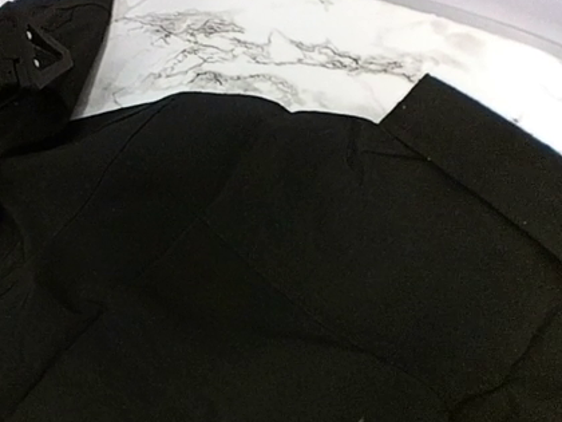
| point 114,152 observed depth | 11 in. |
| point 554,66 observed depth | 10 in. |
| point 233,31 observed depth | 13 in. |
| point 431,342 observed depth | 8 in. |
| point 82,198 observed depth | 11 in. |
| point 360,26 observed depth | 12 in. |
